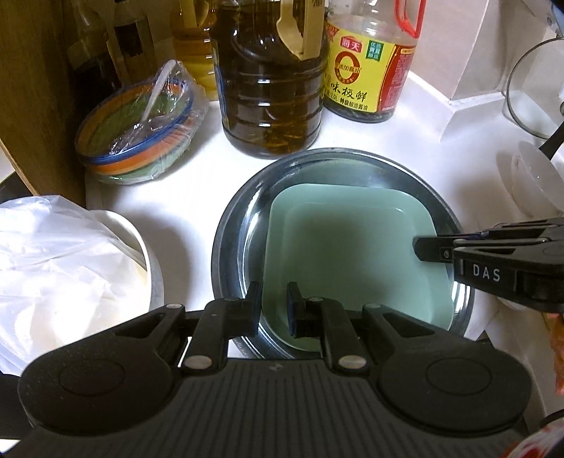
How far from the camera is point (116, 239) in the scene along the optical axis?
0.487 ft

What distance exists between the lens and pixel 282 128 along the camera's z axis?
0.787 feet

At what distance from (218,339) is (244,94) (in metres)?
0.20

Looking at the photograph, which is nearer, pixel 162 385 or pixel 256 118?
pixel 162 385

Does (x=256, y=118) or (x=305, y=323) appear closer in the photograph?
(x=305, y=323)

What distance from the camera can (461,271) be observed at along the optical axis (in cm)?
12.7

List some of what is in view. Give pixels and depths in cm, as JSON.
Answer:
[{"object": "white counter", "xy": [183, 211], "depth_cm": 23.8}, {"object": "round metal plate", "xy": [243, 218], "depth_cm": 20.3}, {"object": "green square plate", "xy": [353, 254], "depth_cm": 19.6}]

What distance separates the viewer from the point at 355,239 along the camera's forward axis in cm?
20.1

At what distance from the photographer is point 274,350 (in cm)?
15.5

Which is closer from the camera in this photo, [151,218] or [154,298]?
[154,298]

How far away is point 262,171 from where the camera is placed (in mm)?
220

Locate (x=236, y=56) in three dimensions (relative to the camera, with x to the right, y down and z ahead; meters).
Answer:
(-0.032, -0.130, 0.173)

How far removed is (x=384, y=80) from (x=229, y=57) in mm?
177

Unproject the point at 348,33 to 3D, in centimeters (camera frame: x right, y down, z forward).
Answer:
(7.6, -19.9, 21.4)

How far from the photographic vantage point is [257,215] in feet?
0.68

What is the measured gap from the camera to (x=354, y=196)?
0.21m

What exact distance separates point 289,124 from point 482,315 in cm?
26.8

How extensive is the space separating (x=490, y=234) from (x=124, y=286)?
243 millimetres
